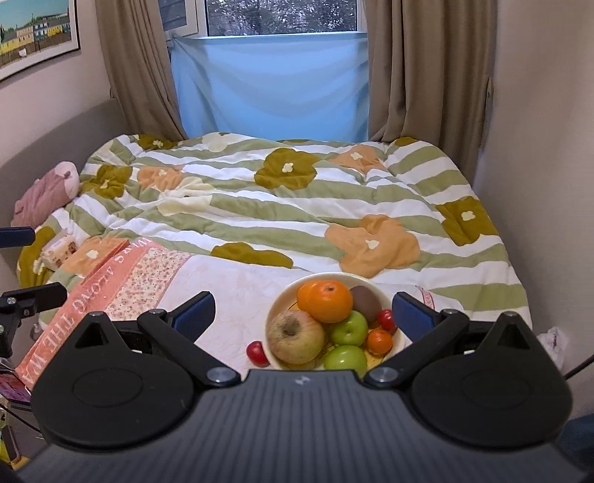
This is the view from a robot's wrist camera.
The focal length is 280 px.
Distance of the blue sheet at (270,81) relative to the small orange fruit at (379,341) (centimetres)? 144.8 cm
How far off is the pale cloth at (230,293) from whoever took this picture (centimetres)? 45.5 cm
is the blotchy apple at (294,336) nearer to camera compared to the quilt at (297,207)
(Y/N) Y
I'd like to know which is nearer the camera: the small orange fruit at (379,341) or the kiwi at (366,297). The small orange fruit
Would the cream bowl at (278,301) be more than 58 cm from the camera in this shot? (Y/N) N
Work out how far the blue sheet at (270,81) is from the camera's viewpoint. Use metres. 1.378 m
